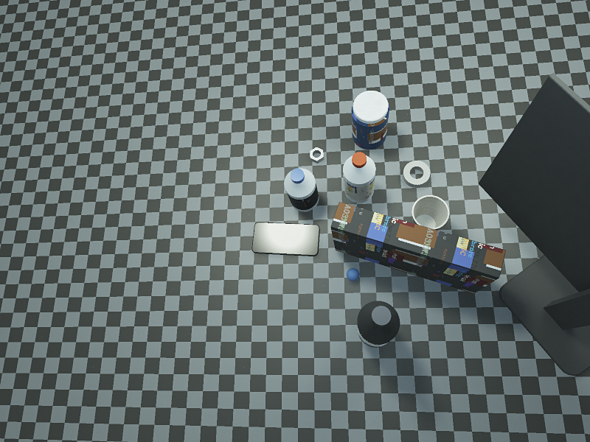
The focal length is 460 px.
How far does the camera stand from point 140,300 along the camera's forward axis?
1097mm

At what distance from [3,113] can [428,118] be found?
46.30 inches

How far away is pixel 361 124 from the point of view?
1.02 meters

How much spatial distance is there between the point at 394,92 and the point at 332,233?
0.46m

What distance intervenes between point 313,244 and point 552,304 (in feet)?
1.67

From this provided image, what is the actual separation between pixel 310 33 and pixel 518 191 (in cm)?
72.5

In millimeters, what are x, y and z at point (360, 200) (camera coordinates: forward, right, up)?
(1076, 152, 49)

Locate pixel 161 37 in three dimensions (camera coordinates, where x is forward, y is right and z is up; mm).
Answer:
(1322, -383, 525)

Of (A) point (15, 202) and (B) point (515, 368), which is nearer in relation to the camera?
(B) point (515, 368)

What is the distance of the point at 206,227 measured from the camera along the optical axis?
1.13 m

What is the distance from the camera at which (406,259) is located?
0.92 meters

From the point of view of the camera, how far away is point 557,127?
2.086ft

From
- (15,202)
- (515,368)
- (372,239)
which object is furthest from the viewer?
(15,202)

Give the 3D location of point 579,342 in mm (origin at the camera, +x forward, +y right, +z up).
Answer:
(938, 577, -246)

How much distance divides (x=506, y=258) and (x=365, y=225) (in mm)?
365

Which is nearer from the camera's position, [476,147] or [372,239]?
[372,239]

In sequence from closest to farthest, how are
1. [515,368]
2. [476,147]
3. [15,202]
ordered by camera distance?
[515,368] < [476,147] < [15,202]

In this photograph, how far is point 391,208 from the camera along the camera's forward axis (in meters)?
1.08

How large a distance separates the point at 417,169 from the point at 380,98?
0.662 ft

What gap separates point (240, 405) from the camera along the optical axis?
3.271 ft

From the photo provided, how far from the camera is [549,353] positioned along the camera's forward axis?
3.083ft

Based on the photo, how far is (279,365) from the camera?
1.01 metres
